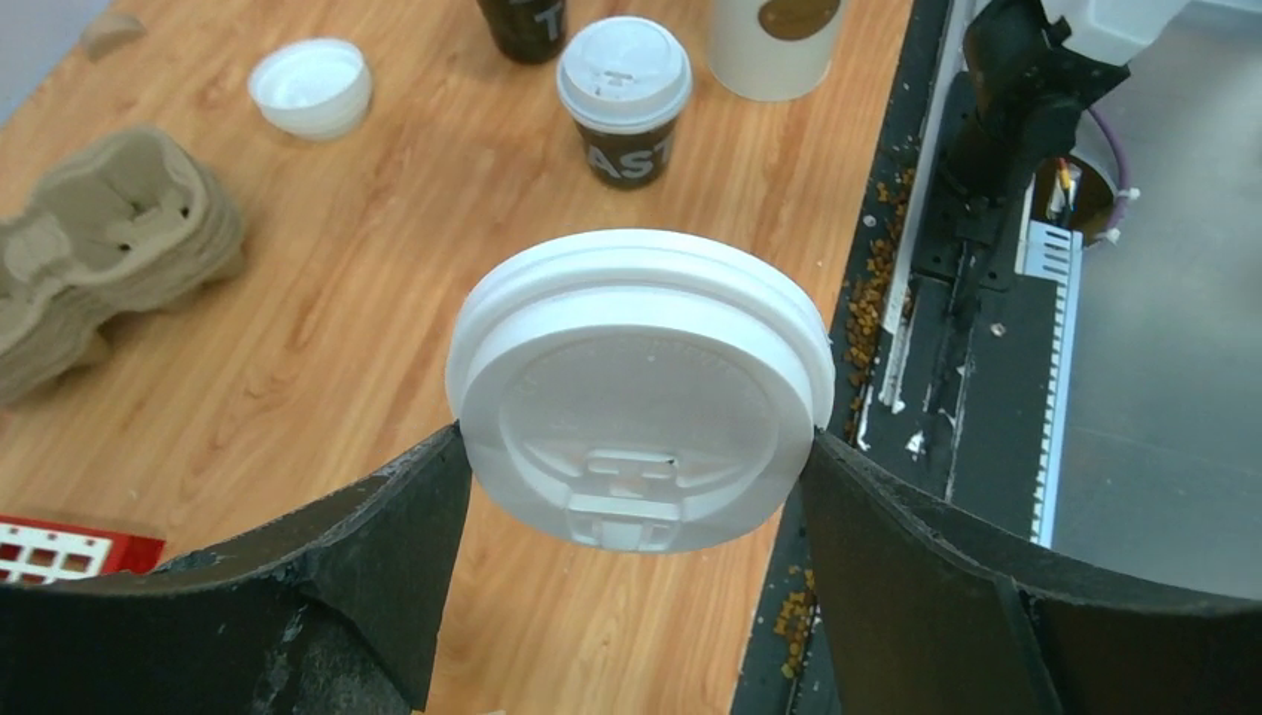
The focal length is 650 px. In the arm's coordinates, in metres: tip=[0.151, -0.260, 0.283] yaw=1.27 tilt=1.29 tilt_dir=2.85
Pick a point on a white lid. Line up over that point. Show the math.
White lid: pixel (642, 356)
Spot straight below the gripper: (636, 439)
Offset right in the picture ≈ 0.002 m
Offset up in the picture ≈ 0.006 m
Picture right, in the arm's axes = (cos(yaw), sin(yaw)) = (cos(1.27), sin(1.27)) = (0.296, 0.955)
Picture up, in the arm's axes = (-sin(yaw), cos(yaw)) = (-0.955, 0.296)
Move = offset right × picture right + offset up × picture up = 0.002 × (0.296, 0.955) + 0.006 × (-0.955, 0.296) = (-0.005, 0.004) m
Goal = tip + move = (0.151, -0.260) + (-0.005, 0.004) = (0.146, -0.256) m
Length of the move = √((-0.005)² + 0.004²) = 0.006 m
Lined up before moving (within 0.02 m)? 0.006 < 0.02, so yes
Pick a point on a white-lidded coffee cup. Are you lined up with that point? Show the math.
White-lidded coffee cup: pixel (773, 36)
Spot straight below the gripper: (636, 439)
Offset right in the picture ≈ 0.090 m
Offset up in the picture ≈ 0.368 m
Picture right, in the arm's axes = (cos(yaw), sin(yaw)) = (cos(1.27), sin(1.27)) = (0.296, 0.955)
Picture up, in the arm's axes = (-sin(yaw), cos(yaw)) = (-0.955, 0.296)
Move = offset right × picture right + offset up × picture up = 0.090 × (0.296, 0.955) + 0.368 × (-0.955, 0.296) = (-0.325, 0.195) m
Goal = tip + move = (0.151, -0.260) + (-0.325, 0.195) = (-0.174, -0.065) m
Length of the move = √((-0.325)² + 0.195²) = 0.379 m
Lined up (within 0.02 m)? 0.379 ≥ 0.02, so no
